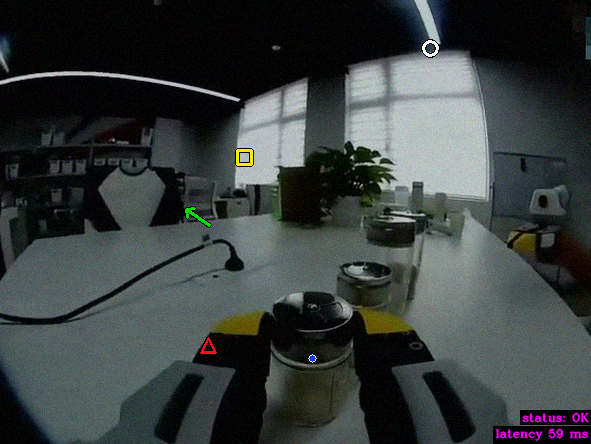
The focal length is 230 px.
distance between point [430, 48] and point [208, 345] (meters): 3.18
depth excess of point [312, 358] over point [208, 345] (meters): 0.02
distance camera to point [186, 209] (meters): 2.57
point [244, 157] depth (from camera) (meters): 4.07
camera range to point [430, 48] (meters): 1.72
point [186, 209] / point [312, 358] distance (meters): 2.84
